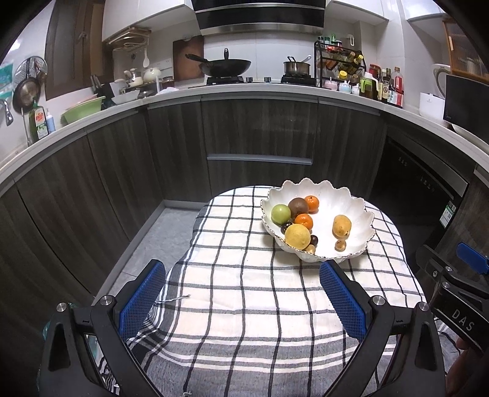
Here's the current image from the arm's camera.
What is the Euclidean distance between the white scalloped bowl at (335, 202) and the wok at (221, 68)?
Answer: about 0.953 metres
In this picture, how far from the camera is the lemon at (298, 236)?
Answer: about 0.368 metres
How much jaw opening does the lemon at (298, 236) require?
Answer: about 0.057 metres
Can you see whether the checked cloth or the white scalloped bowl is farther from the camera?
Answer: the white scalloped bowl
